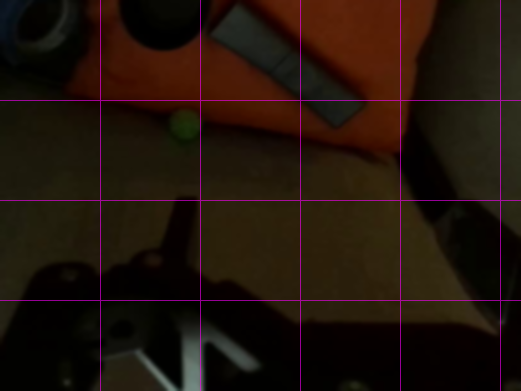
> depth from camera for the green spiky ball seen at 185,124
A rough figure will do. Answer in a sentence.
The distance between the lens and the green spiky ball seen at 185,124 is 0.54 m.
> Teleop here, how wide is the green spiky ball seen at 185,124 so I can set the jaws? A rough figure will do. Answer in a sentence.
Side to side, the width of the green spiky ball seen at 185,124 is about 0.04 m.
